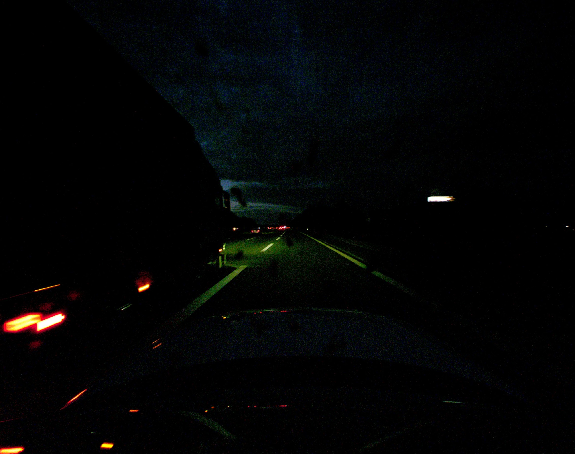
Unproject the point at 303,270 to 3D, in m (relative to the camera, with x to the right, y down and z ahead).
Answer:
(0.40, 1.54, 7.46)

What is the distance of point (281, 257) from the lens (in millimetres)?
10696

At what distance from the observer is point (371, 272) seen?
708cm

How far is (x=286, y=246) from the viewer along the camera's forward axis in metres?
17.0

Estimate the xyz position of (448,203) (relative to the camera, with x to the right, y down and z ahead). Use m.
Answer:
(23.26, -3.18, 31.79)

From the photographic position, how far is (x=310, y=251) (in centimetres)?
1326

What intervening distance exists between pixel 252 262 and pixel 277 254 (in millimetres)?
2706

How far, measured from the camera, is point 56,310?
237 centimetres

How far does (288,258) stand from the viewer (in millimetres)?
10435

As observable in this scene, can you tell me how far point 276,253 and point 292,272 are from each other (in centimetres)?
533

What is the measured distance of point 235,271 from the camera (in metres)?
7.59

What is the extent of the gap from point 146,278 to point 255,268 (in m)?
4.50

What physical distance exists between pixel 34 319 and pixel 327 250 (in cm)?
1289

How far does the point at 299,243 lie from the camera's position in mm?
19290

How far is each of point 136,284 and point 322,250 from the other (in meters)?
11.0

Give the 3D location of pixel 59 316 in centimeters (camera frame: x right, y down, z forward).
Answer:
(-255, 98, 237)

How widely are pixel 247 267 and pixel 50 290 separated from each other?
597 centimetres

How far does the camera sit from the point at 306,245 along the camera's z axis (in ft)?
57.3
